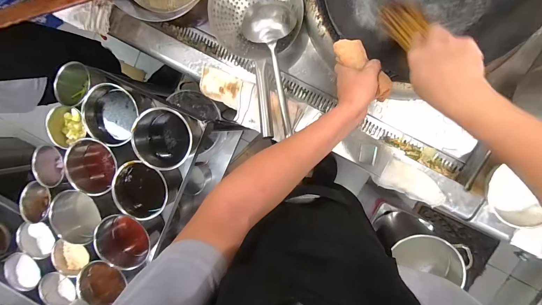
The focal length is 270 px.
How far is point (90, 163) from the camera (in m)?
0.711
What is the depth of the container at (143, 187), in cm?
75.2
